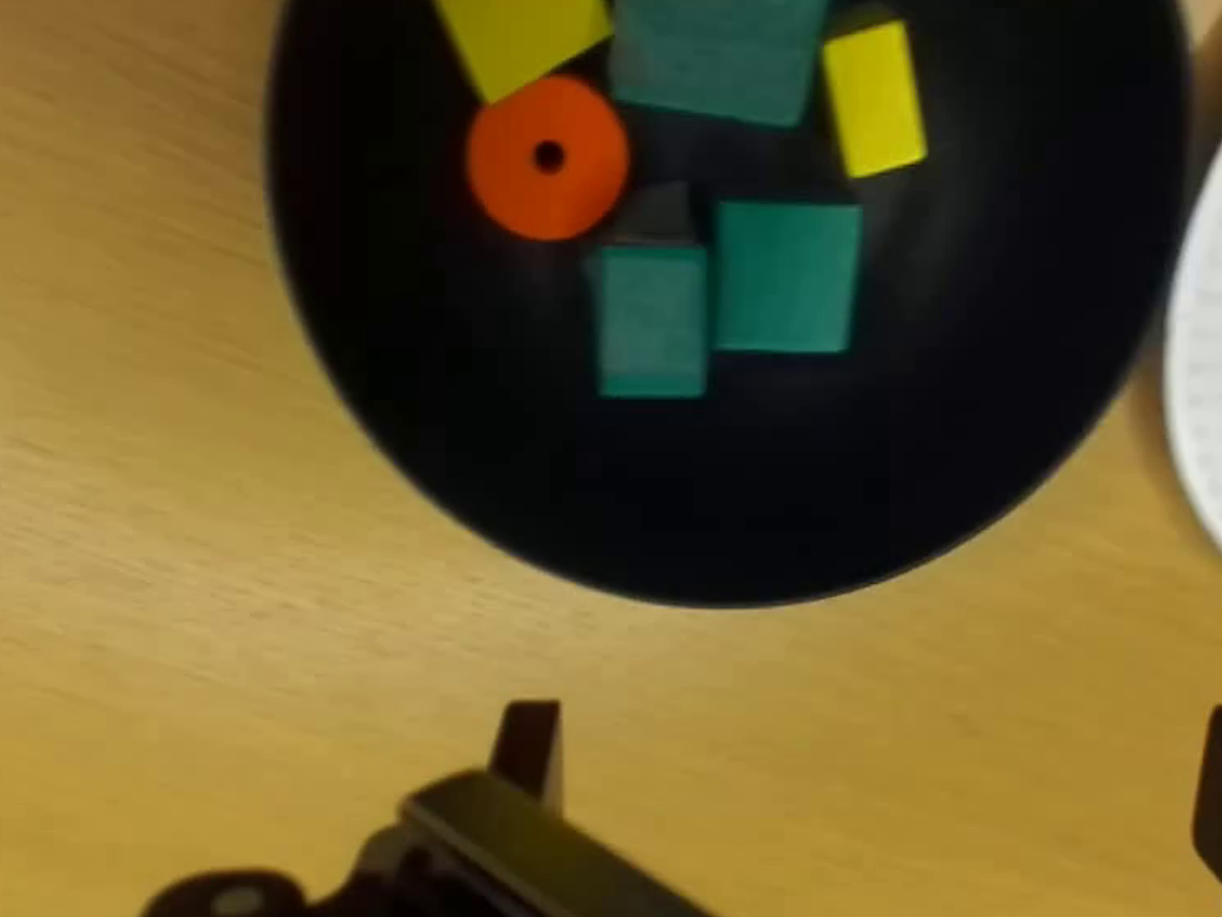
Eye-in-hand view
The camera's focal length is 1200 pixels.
The real width of the orange disc at (591, 188) is roughly 0.04m.
The segment joining the bowl at (752, 505) and the orange disc at (591, 188) has a length of 0.08m.
